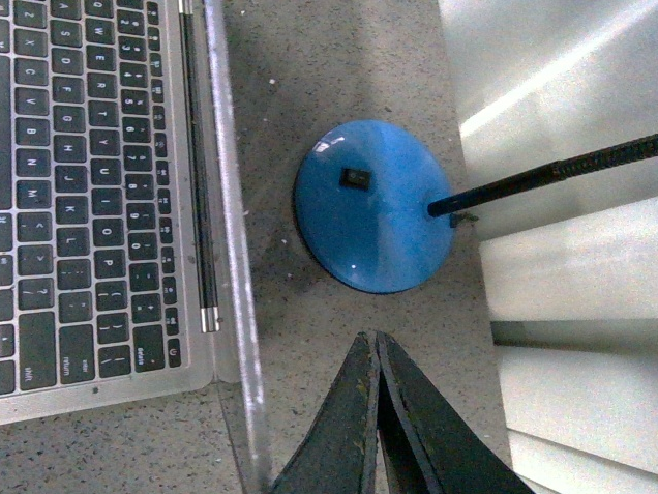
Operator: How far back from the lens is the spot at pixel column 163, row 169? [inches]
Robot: That's 10.5 in.
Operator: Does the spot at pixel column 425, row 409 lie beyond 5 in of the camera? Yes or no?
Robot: no
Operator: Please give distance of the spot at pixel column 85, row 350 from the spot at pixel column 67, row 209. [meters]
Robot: About 0.083 m.
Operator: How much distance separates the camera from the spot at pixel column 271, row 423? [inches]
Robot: It's 10.6 in away.
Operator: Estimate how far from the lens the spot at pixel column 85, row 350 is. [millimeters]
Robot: Depth: 231 mm.
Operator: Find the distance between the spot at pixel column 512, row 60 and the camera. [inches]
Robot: It's roughly 14.2 in from the lens.
